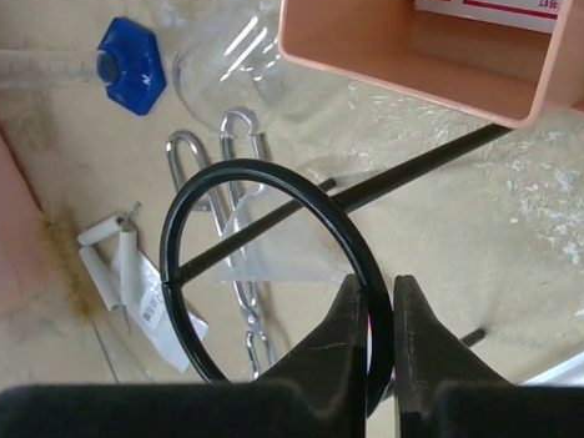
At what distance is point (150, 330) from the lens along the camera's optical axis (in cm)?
41.8

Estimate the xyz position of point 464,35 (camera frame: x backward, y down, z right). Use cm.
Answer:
(-20.8, -7.3, 6.9)

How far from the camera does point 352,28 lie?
193 millimetres

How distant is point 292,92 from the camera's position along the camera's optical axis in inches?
11.16

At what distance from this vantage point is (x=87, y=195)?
424mm

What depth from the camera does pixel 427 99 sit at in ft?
0.475

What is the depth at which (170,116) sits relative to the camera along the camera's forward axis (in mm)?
346

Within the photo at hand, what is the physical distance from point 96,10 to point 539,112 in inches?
12.37

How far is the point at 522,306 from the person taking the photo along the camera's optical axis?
232mm

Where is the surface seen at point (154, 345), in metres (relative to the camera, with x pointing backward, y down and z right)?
(-0.421, 0.093, -0.099)

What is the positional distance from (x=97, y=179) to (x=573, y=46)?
34.8 centimetres

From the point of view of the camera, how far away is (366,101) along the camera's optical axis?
0.257m

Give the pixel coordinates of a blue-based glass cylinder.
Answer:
[130, 61]

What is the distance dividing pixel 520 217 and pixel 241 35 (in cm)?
17.2

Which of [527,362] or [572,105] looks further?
[527,362]

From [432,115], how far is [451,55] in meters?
0.031

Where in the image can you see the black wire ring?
(261, 169)

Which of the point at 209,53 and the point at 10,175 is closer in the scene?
the point at 209,53

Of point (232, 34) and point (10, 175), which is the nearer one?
point (232, 34)
